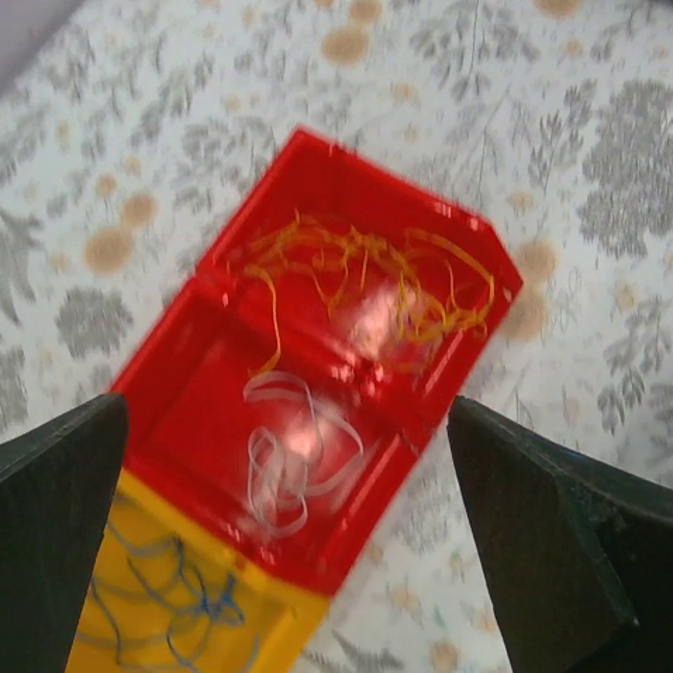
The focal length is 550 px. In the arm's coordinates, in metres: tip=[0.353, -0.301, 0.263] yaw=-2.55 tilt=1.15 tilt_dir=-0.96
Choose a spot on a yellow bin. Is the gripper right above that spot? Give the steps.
Yellow bin: pixel (178, 604)
Spot straight below the gripper: (313, 463)
Offset right in the image ≈ -0.091 m
Offset up in the image ≈ -0.093 m
Image right, in the arm's axes = (cos(yaw), sin(yaw)) = (cos(-2.55), sin(-2.55)) = (-0.830, -0.558)
Image up, in the arm's axes = (-sin(yaw), cos(yaw)) = (0.558, -0.830)
Move = offset right * image right + offset up * image up = -0.091 * (-0.830, -0.558) + (-0.093) * (0.558, -0.830) = (0.024, 0.128) m
Target = tip + move = (0.353, -0.301) + (0.024, 0.128) = (0.377, -0.173) m
Distance to move = sqrt(0.024^2 + 0.128^2) = 0.130 m
Lined up (within 0.02 m)? 0.130 >= 0.02, so no
